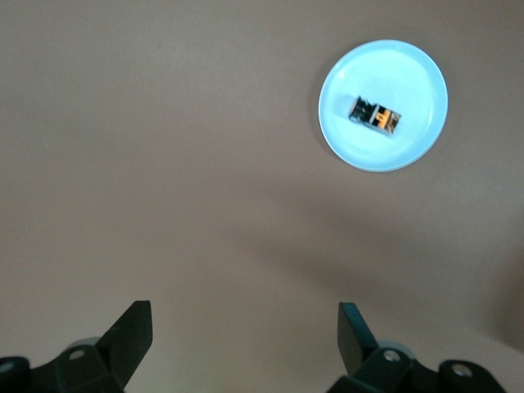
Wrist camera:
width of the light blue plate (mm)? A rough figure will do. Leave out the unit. 186
